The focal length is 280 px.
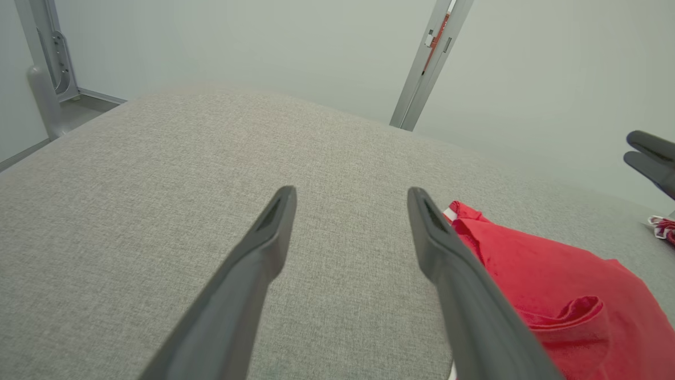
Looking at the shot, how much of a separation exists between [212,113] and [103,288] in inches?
9.66

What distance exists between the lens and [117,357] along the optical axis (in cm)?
15.5

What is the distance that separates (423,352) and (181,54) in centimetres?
89.0

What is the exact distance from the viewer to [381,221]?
0.272 metres

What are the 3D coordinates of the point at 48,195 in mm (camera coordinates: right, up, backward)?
(-232, -5, -216)

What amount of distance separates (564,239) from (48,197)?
51.9 cm

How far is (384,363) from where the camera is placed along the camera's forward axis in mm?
184

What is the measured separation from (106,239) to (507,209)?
406mm

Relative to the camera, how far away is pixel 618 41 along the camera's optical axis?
0.600 m

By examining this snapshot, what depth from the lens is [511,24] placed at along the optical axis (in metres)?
0.613

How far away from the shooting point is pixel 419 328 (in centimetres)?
20.4

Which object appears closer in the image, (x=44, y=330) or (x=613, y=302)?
(x=44, y=330)

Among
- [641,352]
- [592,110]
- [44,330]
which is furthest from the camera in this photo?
[592,110]

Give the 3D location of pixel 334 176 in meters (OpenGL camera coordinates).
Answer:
(-0.002, 0.016, -0.308)

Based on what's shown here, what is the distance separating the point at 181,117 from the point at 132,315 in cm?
24.7

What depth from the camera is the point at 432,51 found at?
66.9 centimetres

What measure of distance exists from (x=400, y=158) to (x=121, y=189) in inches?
12.11

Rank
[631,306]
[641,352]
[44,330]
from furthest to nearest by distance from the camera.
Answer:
[631,306] > [641,352] > [44,330]

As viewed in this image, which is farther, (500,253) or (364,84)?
(364,84)

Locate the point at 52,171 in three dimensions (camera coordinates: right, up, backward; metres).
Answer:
(-0.252, 0.016, -0.238)

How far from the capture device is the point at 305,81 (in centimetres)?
75.5

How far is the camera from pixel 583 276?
8.89 inches
